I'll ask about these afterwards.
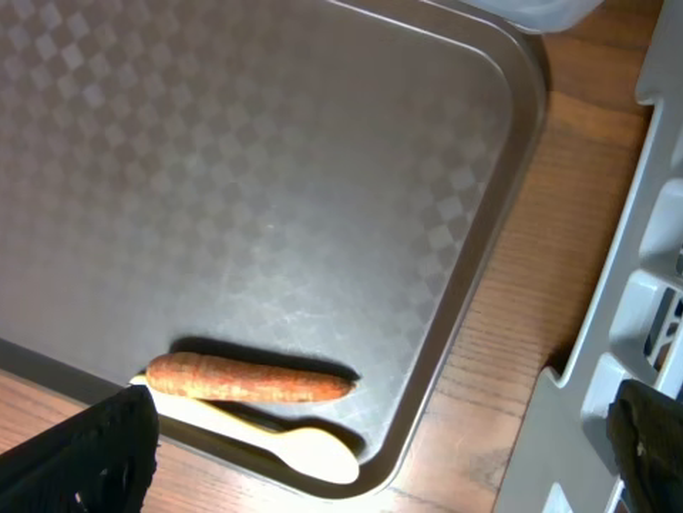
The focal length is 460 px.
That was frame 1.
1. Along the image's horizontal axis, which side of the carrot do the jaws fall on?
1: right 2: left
1
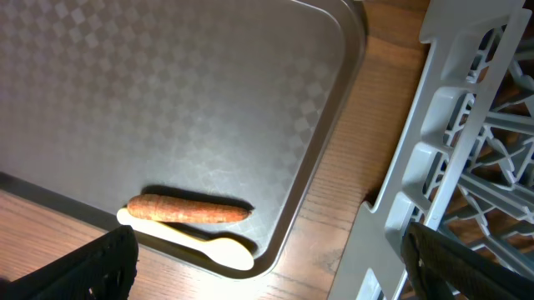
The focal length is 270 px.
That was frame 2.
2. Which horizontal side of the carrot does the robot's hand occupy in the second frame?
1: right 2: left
1
